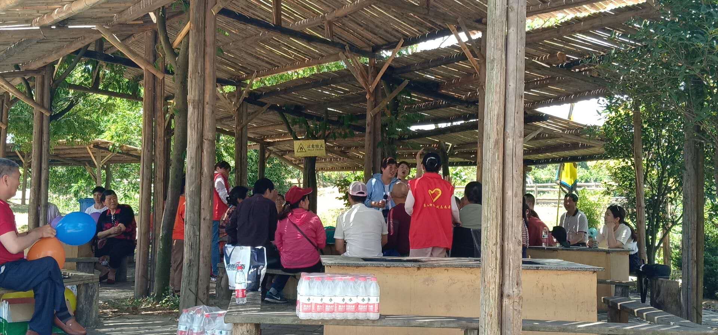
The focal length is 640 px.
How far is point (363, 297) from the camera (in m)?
3.621
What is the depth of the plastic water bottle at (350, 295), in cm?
360.9
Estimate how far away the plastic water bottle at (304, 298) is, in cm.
362.3
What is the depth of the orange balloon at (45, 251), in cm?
473.8
